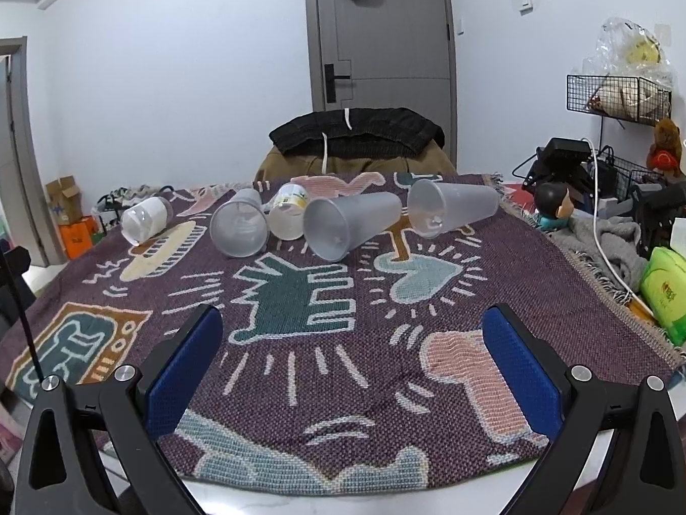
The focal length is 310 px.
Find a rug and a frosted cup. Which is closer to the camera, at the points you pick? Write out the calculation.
Rug: at (351, 377), depth: about 23.3 cm
Frosted cup: at (337, 226), depth: about 39.0 cm
Depths: 23.3 < 39.0
Closer to the camera: rug
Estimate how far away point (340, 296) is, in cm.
33.9
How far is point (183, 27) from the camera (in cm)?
148.8
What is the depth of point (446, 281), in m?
0.343
